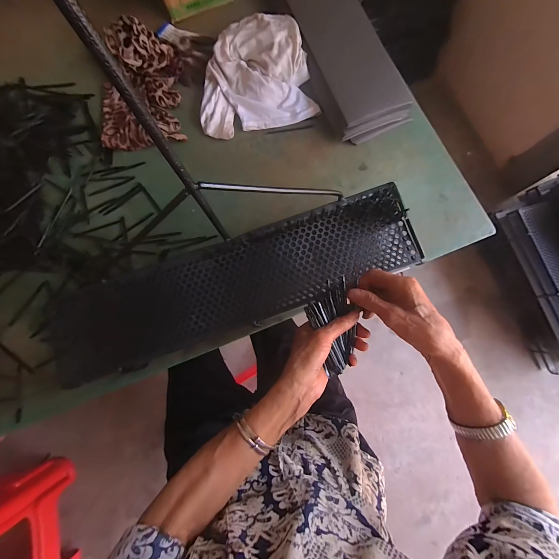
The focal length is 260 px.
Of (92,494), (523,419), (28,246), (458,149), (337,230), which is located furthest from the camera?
(458,149)

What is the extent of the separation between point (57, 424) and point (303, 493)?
1230 mm

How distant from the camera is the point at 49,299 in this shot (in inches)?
19.96

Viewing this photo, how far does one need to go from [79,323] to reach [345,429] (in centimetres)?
48.1

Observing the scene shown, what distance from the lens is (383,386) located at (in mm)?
1044

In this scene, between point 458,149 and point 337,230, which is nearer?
point 337,230

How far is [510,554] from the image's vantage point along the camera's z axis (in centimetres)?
23.5

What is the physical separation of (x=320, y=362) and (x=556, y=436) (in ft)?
4.461

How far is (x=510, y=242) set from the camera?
3.264ft

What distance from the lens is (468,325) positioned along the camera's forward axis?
112.6 centimetres

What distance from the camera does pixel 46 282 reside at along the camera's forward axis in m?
0.516

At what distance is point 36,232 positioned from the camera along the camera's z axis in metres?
0.517

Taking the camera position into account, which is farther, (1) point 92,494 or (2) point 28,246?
(1) point 92,494

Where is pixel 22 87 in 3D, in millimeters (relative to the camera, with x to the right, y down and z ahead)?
(-571, -427, 581)

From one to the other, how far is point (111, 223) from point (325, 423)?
1.852ft

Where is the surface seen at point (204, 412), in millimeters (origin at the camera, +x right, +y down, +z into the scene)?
(-158, 281, 552)

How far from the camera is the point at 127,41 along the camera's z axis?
53.3cm

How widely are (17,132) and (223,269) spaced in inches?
24.14

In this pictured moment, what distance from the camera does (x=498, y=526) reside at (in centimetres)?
27.2

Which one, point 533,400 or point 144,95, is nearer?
point 144,95

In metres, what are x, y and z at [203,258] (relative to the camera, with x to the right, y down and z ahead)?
(-0.127, -0.035, 0.438)

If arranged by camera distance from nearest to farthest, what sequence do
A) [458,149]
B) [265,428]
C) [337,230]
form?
1. [265,428]
2. [337,230]
3. [458,149]

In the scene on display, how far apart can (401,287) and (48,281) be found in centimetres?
63.7
